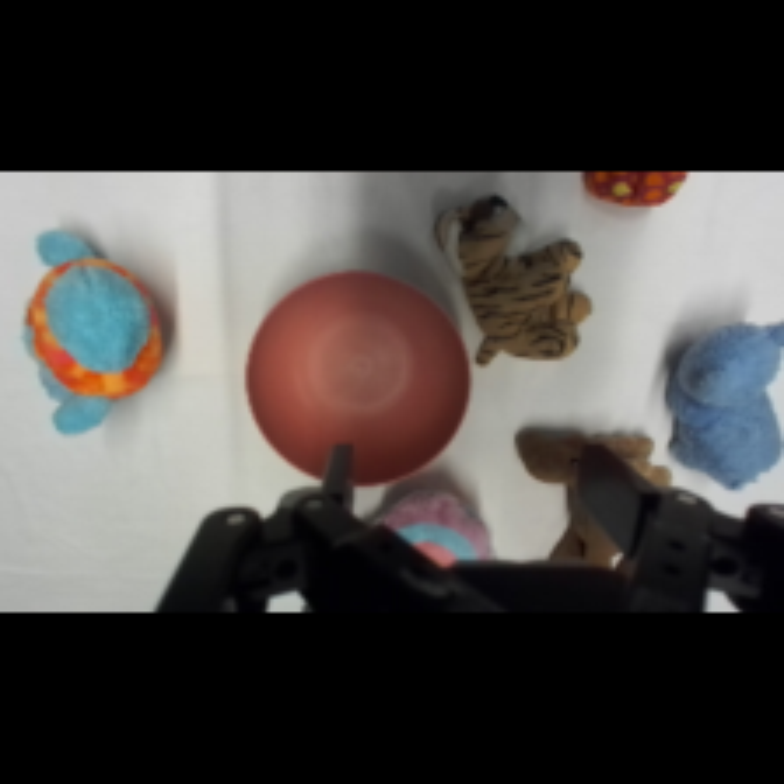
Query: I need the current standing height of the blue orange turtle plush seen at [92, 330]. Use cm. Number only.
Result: 9.4
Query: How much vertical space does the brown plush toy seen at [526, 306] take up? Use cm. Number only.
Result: 8.2
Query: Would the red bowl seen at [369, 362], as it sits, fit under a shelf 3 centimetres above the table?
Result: no
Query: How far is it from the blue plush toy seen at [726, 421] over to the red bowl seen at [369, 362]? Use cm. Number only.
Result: 32.1
